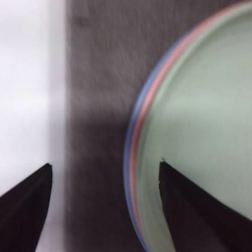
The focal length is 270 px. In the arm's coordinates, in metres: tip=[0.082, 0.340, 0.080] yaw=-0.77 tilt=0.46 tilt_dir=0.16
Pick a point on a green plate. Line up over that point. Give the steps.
Green plate: at (222, 131)
Spot straight below the gripper: (79, 149)
Offset right in the image ≈ 0.108 m
Offset up in the image ≈ 0.010 m
Image right, in the arm's axes = (cos(yaw), sin(yaw)) = (cos(-0.77), sin(-0.77)) = (0.718, -0.696)
Image up, in the arm's axes = (-sin(yaw), cos(yaw)) = (0.696, 0.718)
Move = offset right × image right + offset up × image up = 0.108 × (0.718, -0.696) + 0.010 × (0.696, 0.718) = (0.085, -0.068) m
Target = tip + move = (0.082, 0.340) + (0.085, -0.068) = (0.167, 0.272) m
Length of the move = √(0.085² + (-0.068)²) = 0.109 m
Lined up before moving (within 0.02 m)? 0.109 ≥ 0.02, so no
